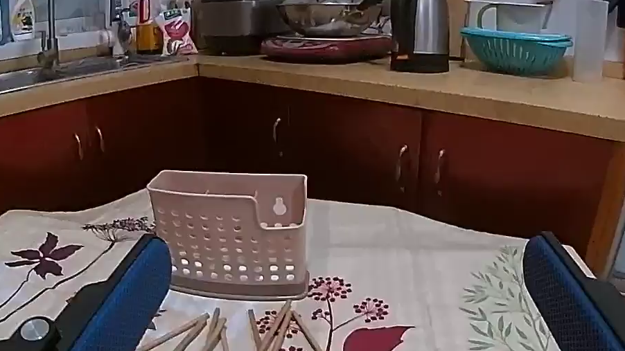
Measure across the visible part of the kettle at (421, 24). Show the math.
Actual span ≈ 13.9 cm
Opposite edges: (391, 24), (448, 24)
Span in pixels = 448 − 391 = 57 px
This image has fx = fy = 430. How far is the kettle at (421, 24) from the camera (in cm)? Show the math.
Distance = focal length × actual span / span in pixels = 430 × 13.9 / 57 = 104.9 cm
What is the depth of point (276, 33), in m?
1.358
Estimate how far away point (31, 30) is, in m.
1.223
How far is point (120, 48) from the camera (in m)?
1.409
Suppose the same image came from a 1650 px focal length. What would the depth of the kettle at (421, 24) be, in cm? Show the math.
Distance = focal length × actual span / span in pixels = 1650 × 13.9 / 57 = 402.4 cm
